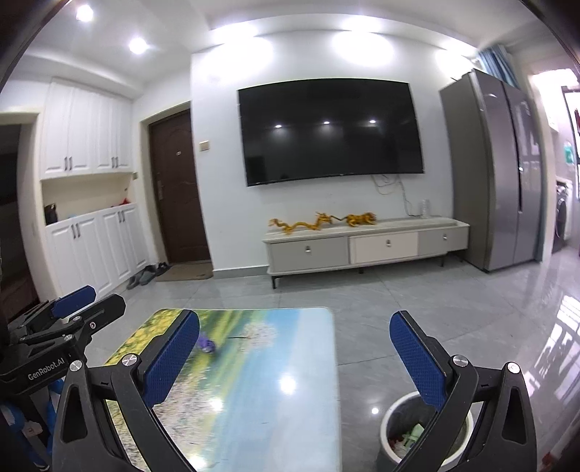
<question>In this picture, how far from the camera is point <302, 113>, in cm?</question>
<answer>159.1 cm</answer>
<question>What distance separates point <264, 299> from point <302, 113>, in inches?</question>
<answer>59.0 in</answer>
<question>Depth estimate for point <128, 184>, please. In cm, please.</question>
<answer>224.7 cm</answer>
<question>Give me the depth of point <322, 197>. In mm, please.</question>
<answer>1844 mm</answer>
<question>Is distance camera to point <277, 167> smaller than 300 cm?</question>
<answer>Yes</answer>
